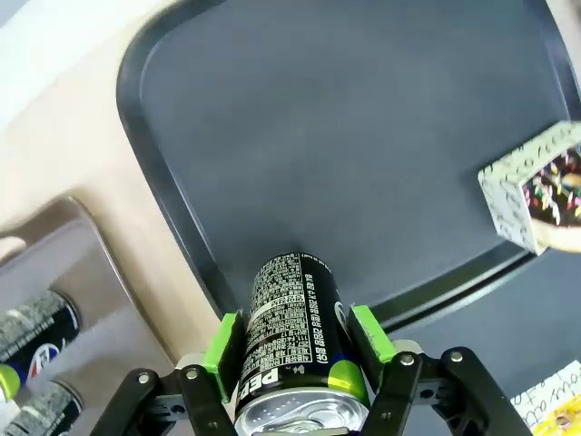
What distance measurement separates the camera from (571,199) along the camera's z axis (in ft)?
0.468

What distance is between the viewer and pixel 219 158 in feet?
0.689

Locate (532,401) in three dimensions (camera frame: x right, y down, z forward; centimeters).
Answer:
(26.6, 19.6, 25.0)

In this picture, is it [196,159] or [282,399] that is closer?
[282,399]

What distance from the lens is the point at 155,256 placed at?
9.07 inches

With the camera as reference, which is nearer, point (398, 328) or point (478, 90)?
point (478, 90)

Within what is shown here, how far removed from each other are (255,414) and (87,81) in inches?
9.67

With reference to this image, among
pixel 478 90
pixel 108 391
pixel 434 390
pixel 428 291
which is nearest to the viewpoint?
pixel 434 390

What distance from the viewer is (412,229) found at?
22.1cm

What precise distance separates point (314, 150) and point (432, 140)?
0.268ft

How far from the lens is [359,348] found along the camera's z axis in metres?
0.125

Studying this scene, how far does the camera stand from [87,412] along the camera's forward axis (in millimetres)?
276

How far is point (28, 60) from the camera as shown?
0.195m

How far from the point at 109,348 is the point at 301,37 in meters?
0.294

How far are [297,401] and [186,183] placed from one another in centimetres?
16.1

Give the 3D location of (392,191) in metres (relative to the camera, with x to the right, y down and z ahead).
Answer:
(0.069, -0.021, 0.214)

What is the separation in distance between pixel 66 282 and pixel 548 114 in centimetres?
42.4

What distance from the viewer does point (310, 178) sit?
21.3 cm

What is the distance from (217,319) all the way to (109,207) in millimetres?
119

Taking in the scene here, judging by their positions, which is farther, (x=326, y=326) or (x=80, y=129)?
(x=80, y=129)

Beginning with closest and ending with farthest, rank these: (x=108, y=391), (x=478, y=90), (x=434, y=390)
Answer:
(x=434, y=390), (x=478, y=90), (x=108, y=391)

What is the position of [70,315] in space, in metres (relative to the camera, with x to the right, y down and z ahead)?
(-0.187, 0.079, 0.228)

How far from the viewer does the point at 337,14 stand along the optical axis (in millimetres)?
183
